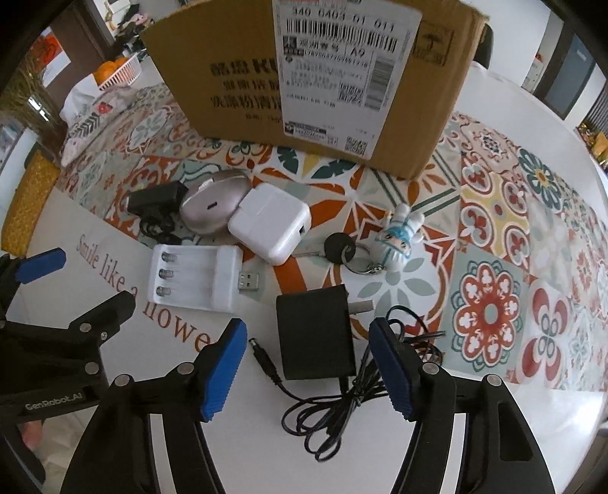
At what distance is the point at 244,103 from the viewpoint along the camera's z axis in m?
0.16

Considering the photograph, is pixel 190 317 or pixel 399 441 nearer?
pixel 399 441

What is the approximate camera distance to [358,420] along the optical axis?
0.13 meters

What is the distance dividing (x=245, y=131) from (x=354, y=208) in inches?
5.06

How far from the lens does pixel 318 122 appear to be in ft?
0.52

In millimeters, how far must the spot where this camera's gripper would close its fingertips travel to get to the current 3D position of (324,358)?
21

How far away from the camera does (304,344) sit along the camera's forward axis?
4.94 inches

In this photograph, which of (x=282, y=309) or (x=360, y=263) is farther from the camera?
(x=360, y=263)

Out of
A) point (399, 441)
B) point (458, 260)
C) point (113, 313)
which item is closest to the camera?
point (113, 313)

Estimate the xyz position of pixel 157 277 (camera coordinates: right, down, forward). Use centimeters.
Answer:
(-11.6, 1.2, 15.4)

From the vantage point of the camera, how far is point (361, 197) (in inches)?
7.09

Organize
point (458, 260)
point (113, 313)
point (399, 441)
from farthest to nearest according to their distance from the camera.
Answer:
point (458, 260) → point (399, 441) → point (113, 313)

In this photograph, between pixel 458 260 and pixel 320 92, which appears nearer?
pixel 320 92

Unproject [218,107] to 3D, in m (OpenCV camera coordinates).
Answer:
(-0.081, -0.141, 0.169)

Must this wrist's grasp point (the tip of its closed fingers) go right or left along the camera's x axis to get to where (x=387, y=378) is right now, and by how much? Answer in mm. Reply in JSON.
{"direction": "right", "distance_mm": 32}

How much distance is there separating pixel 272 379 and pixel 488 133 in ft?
1.16

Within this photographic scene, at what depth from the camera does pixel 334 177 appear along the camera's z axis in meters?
0.19

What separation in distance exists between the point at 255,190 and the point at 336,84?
92 mm

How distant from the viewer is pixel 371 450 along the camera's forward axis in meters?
0.12

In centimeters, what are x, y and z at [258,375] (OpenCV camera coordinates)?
(-3.4, 7.9, 14.8)

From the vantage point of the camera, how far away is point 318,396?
0.14m

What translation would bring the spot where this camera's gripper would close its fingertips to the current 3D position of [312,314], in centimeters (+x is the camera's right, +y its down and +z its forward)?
(0.2, -0.7, 0.0)

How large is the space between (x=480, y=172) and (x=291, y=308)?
22.5 centimetres

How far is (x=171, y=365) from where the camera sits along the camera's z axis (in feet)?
0.51

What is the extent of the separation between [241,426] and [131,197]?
225 mm

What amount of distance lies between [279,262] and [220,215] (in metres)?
0.06

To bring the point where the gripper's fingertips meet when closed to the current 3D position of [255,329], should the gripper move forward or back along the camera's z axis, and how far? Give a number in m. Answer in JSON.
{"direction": "forward", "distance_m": 0.028}
